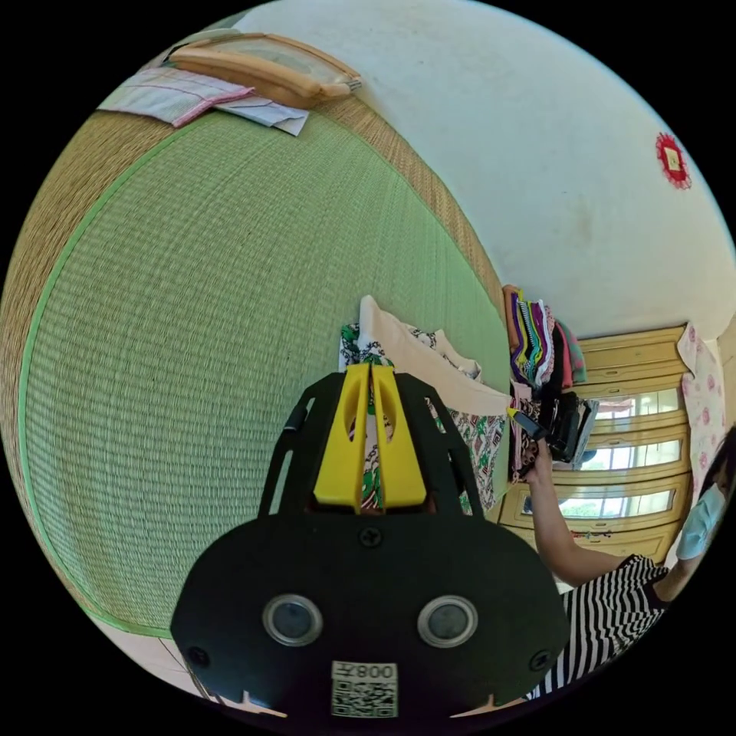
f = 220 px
From where this photo was taken, how far away is the point at (517, 277)? Roughly is fine. Reply in plain English.

1.8 metres, roughly.

Guess how far the point at (525, 261) is from the lens. Roughly is fine. Reply in plain English.

Estimated at 1.6 metres.

How distant is the point at (373, 315) from the point at (527, 371)? Roughly is fine. Reply in plain English.

About 2.1 metres apart.

Is the point at (373, 315) in front of the point at (484, 455), as seen from the camera? Yes or no?

yes

Looking at this photo, what's the depth of the point at (527, 371)? Roughly is fine. Reply in plain English.

Estimated at 1.9 metres.

